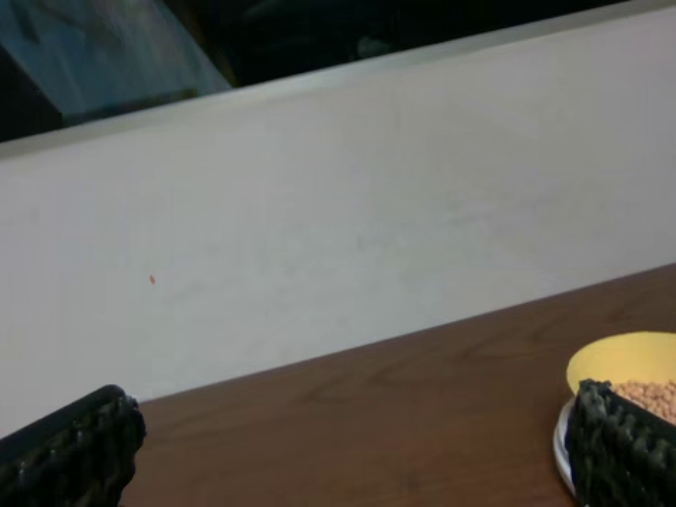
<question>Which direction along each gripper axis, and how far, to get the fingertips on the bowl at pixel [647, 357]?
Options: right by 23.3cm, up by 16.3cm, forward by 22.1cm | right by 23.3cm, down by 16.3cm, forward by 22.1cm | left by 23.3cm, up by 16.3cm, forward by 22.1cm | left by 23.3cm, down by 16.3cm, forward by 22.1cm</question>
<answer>right by 23.3cm, down by 16.3cm, forward by 22.1cm</answer>
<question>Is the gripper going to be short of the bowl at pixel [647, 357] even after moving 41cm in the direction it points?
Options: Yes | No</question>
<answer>No</answer>
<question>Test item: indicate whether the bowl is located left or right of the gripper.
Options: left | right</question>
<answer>right</answer>
